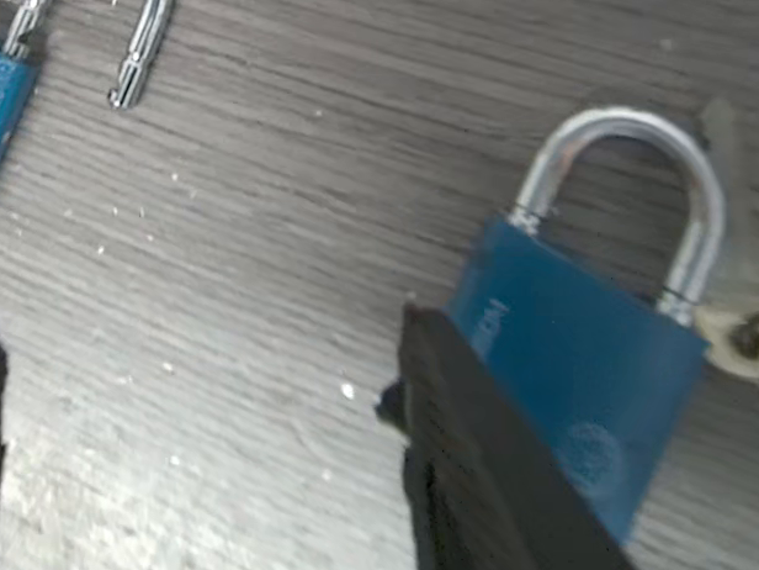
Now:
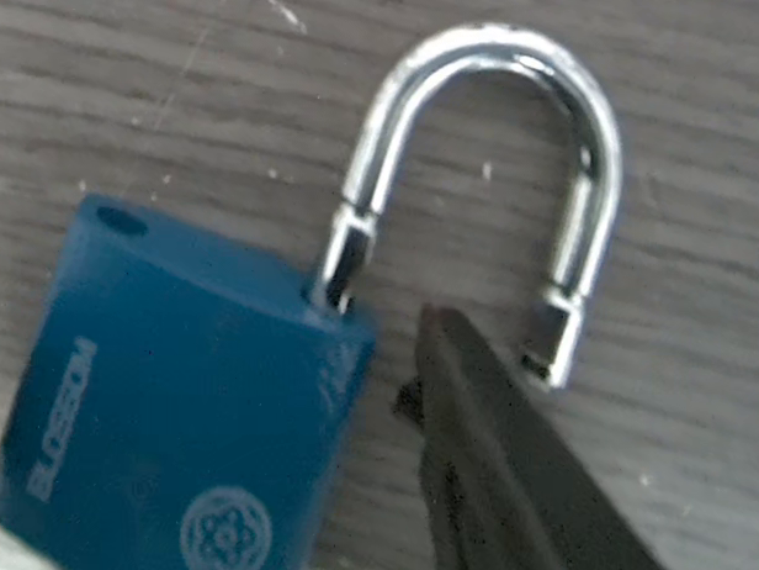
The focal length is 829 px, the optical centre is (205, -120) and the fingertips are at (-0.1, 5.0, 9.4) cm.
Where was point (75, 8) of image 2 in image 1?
out of view
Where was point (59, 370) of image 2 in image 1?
out of view
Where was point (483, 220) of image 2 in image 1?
[109, 28]
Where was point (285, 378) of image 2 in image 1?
out of view
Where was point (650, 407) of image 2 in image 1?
[181, 135]
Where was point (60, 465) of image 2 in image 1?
out of view
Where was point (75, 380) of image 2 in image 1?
out of view
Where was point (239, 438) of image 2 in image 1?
out of view
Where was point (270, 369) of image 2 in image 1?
out of view
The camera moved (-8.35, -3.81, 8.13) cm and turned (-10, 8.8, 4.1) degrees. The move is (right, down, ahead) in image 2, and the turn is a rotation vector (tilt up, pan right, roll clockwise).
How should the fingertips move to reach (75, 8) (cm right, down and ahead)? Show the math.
In image 1: out of view, so can't triangulate
Depth ≈ 11.0 cm
Right of the camera = (x - centre x) * depth / focal length = (75 - 205) * 11.0 / 829 = -1.7 cm
Down from the camera = (y - centre y) * depth / focal length = (8 - (-120)) * 11.0 / 829 = 1.7 cm
From the fingertips = (right, down, depth) - fingertips = (-1.7, 1.7, 11.0) - (-0.1, 5.0, 9.4) = (-1.6, -3.3, 1.6) cm
If I closed now, would that point be between the fingertips? no
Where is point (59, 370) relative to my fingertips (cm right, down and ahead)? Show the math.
In image 1: out of view, so can't triangulate
Depth ≈ 9.4 cm
Right of the camera ≈ -1.6 cm
Down from the camera ≈ 5.2 cm
From the fingertips = (right, down, depth) - fingertips = (-1.6, 5.2, 9.4) - (-0.1, 5.0, 9.4) = (-1.5, 0.2, 0.0) cm
If I closed now, would that point be between the fingertips? yes
